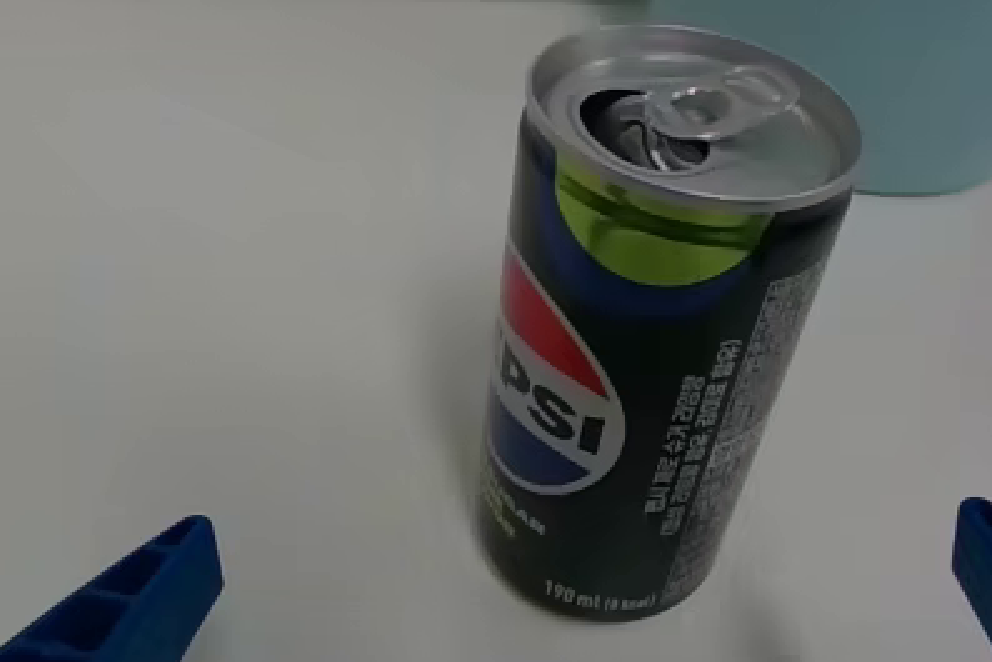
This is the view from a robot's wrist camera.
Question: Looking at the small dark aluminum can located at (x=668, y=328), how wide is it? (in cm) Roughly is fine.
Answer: approximately 5 centimeters

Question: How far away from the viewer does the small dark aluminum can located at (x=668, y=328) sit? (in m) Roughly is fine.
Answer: approximately 0.14 meters

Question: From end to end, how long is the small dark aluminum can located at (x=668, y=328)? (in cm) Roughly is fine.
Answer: approximately 11 centimeters

